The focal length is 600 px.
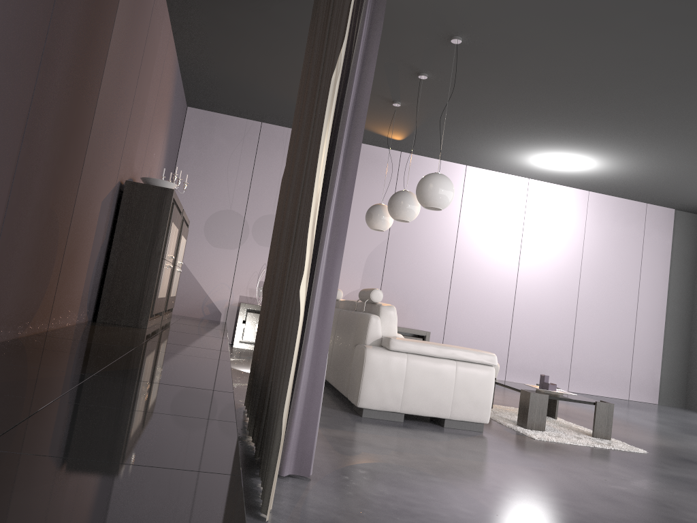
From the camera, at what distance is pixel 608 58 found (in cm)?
491

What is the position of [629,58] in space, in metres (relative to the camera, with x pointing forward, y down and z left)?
(4.86, -1.39, -2.26)

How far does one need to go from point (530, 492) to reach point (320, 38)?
93.8 inches

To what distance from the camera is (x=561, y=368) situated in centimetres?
877

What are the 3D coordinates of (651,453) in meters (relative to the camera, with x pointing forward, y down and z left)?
(4.28, 1.58, -2.15)

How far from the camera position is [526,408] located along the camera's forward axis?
14.7 ft

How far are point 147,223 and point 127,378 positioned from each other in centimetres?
257

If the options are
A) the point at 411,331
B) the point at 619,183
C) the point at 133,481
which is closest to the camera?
the point at 133,481

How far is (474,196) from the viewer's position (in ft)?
28.7

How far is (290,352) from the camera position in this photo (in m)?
1.94

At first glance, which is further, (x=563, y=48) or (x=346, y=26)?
(x=563, y=48)

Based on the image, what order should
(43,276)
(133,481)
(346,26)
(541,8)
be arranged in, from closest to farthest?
(133,481)
(346,26)
(43,276)
(541,8)

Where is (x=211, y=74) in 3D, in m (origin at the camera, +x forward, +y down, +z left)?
(6.70, -1.75, 1.52)

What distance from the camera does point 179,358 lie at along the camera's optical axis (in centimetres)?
302

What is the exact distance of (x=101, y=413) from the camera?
1595 mm

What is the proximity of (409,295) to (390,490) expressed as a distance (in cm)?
609

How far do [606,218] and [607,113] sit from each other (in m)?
3.53

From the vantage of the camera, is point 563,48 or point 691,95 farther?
point 691,95

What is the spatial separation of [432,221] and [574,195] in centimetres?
229

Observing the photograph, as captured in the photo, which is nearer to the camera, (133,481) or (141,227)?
(133,481)

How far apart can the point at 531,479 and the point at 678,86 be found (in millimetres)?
3874

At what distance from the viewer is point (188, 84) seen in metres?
7.14

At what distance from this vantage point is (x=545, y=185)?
9006mm
